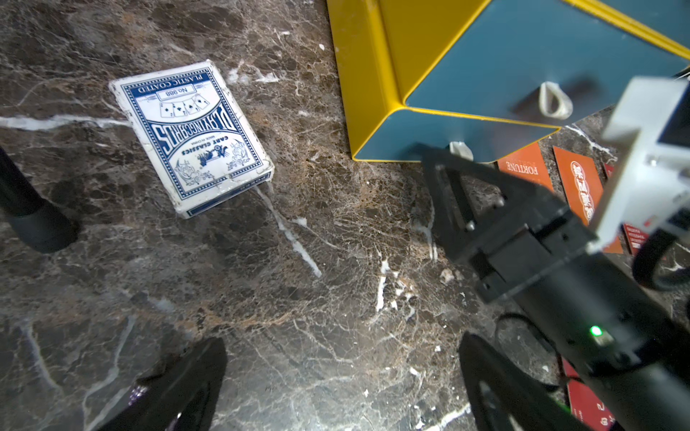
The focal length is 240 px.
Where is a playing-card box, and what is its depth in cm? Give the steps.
Location: (191, 138)
Endpoints: (161, 70), (230, 198)
Apparent size = sqrt((230 - 161)^2 + (198 - 70)^2) = 145 px
Real size: about 9.4 cm
Depth = focal length * real size / apparent size = 240 * 9.4 / 145 = 15.6 cm
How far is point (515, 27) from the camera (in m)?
0.111
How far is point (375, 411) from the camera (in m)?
0.173
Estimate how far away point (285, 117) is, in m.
0.211
